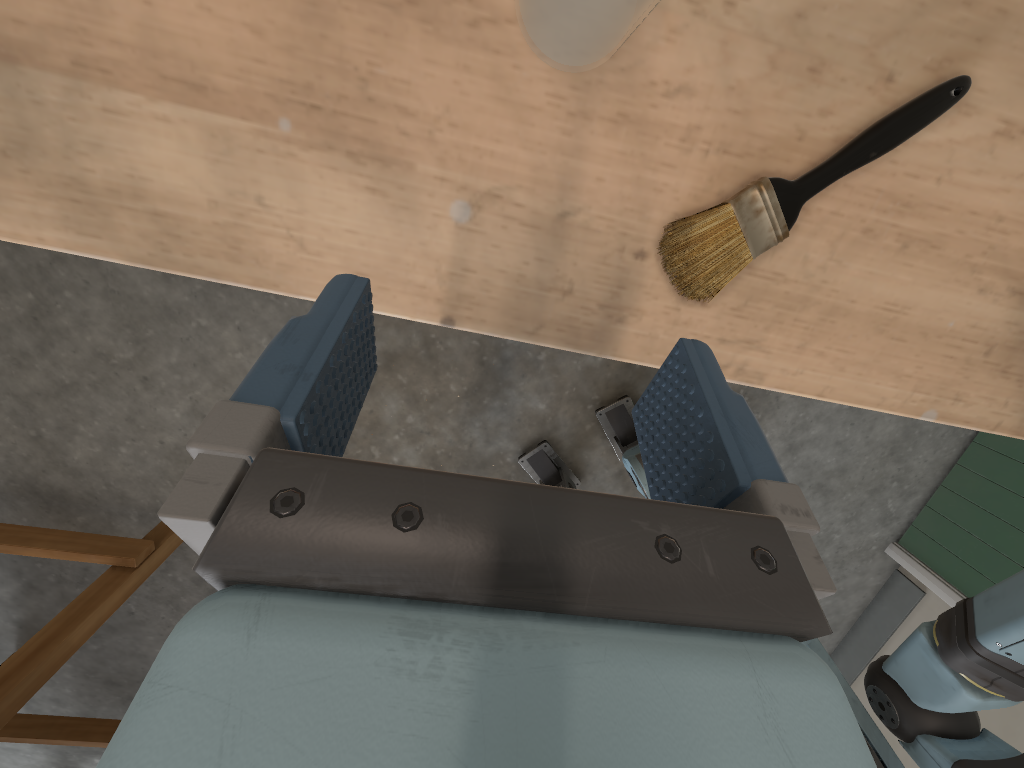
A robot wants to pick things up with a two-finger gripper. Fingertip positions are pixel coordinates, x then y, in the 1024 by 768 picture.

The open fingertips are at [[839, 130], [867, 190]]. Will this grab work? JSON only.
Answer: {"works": false, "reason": "off_balance"}

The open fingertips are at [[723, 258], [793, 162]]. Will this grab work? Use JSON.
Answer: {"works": false, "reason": "finger_hits_object"}

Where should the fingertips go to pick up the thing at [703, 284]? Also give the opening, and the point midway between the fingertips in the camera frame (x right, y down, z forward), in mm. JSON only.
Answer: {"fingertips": [[750, 166], [771, 255]], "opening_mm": 63, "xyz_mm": [172, -118, 269]}

